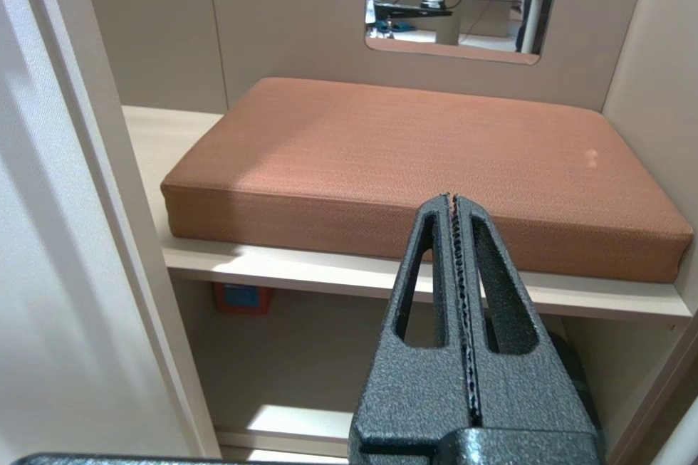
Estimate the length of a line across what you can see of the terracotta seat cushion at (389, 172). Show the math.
True span ≈ 67.3 cm
Opposite edges: (186, 153), (668, 198)
Span in pixels = sqrt((668 - 186)^2 + (198 - 153)^2) = 484 px
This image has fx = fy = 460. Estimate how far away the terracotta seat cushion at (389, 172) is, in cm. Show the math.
Distance from the camera = focal length * true span / span in pixels = 460 * 67.3 / 484 = 64.0 cm
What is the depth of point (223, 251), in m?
0.608
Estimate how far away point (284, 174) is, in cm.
59.7
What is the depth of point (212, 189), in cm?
57.8
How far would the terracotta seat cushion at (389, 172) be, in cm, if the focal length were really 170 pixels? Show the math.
Distance from the camera = focal length * true span / span in pixels = 170 * 67.3 / 484 = 23.6 cm
